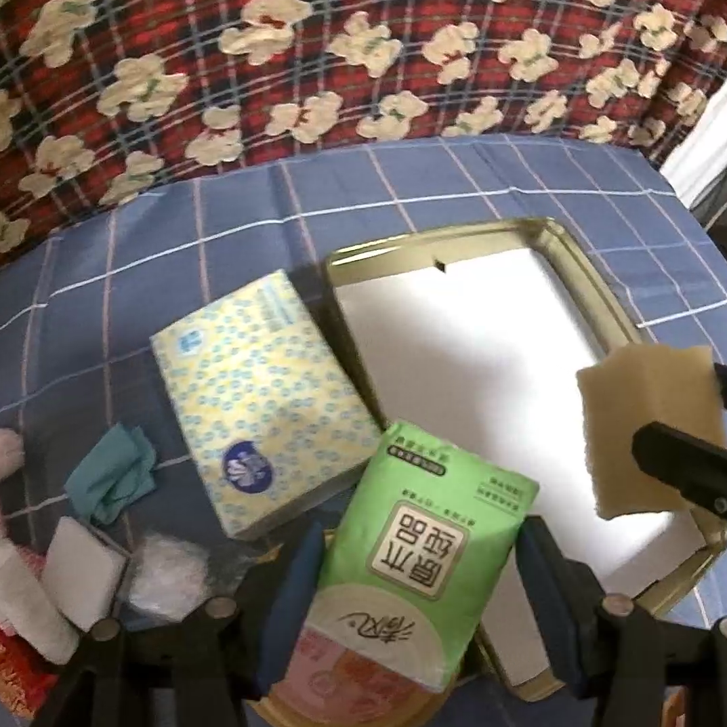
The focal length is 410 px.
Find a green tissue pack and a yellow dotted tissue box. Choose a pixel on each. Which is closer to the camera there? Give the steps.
Green tissue pack: pixel (417, 555), depth ≈ 10.6 cm
Yellow dotted tissue box: pixel (278, 429), depth ≈ 19.3 cm
Compare the depths: 10.6 < 19.3
Answer: green tissue pack
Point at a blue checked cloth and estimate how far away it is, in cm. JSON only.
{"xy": [146, 270], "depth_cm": 27.1}
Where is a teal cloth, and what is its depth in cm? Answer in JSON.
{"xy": [112, 475], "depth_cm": 20.4}
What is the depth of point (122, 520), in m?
0.21
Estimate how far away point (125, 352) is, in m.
0.24
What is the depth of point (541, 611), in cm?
9.0
